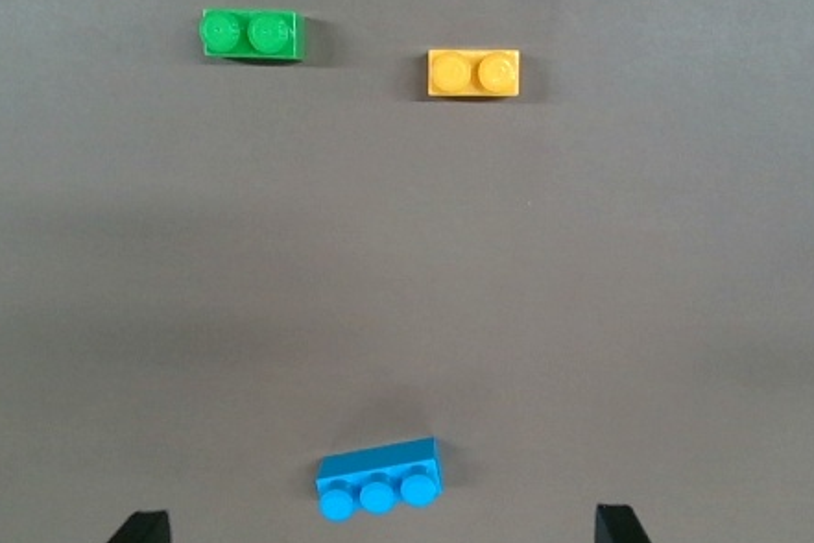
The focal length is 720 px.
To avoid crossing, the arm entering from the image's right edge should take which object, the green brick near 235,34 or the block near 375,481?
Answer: the block
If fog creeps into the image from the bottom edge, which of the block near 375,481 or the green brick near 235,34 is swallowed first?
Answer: the block
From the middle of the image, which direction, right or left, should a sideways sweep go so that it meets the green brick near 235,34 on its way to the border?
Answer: left
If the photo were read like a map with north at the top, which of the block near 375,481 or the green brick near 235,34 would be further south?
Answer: the block
